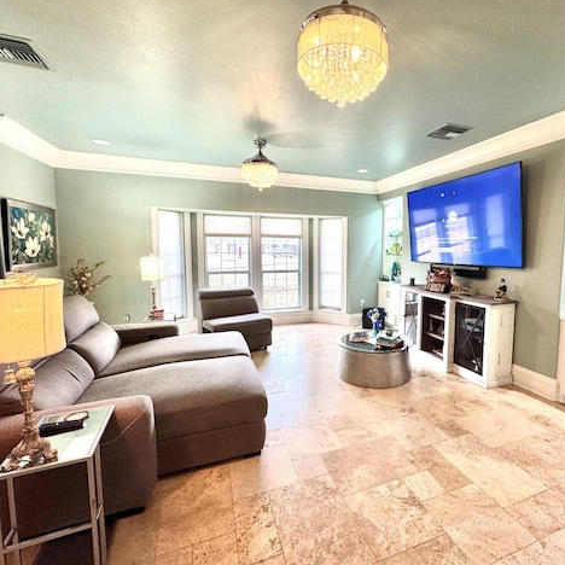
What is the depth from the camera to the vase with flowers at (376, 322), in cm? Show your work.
Edges: (374, 307), (378, 335)
Actual size across the line of sight ≈ 33.4 cm
Apparent size = √((378 − 374)² + (335 − 307)²) = 28 px
Focal length ≈ 320 px
Depth = focal length × actual size ÷ apparent size = 320 × 33.4 ÷ 28 = 381.7 cm
